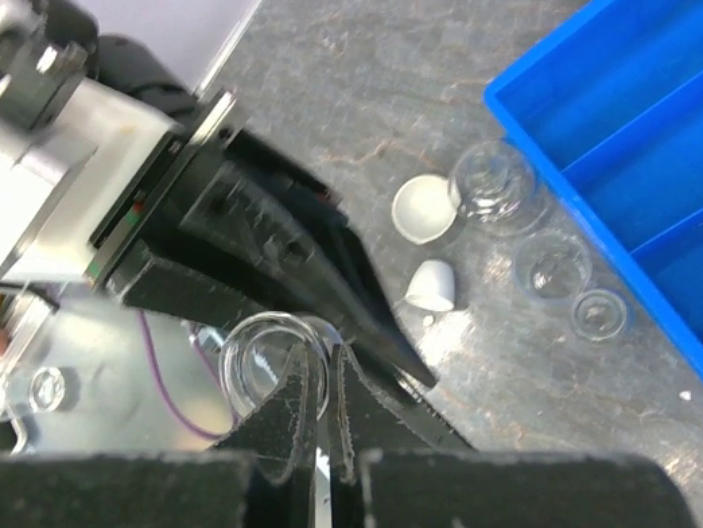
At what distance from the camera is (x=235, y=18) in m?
0.712

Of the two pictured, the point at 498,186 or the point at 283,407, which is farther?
the point at 498,186

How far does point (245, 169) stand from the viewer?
18.7 cm

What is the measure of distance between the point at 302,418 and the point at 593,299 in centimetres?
40.8

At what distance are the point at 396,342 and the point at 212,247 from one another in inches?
3.04

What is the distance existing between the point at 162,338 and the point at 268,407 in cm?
61.5

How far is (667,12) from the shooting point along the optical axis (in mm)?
457

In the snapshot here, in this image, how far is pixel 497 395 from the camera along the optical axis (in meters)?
0.474

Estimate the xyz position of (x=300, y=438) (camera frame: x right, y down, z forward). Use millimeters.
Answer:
(-8, 27, 81)

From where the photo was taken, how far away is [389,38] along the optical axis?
0.591 meters

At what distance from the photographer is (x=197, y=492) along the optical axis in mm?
32

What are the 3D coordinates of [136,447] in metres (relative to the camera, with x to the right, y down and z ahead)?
(-0.273, 0.234, 0.651)

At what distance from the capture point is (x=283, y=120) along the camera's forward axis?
638 millimetres

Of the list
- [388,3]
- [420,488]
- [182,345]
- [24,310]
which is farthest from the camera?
[24,310]

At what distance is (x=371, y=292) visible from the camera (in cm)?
22.0

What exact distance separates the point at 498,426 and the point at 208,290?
0.369 metres

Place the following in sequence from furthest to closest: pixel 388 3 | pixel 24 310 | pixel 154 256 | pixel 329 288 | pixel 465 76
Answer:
pixel 24 310 → pixel 388 3 → pixel 465 76 → pixel 329 288 → pixel 154 256

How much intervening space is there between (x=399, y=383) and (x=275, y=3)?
608 millimetres

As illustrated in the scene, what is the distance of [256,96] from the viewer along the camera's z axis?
663 millimetres

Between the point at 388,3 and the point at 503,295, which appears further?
the point at 388,3

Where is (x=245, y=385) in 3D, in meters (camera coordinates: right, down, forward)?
(-0.030, 0.034, 0.146)

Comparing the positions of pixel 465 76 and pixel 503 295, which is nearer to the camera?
pixel 503 295

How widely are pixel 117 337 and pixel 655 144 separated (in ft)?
2.145
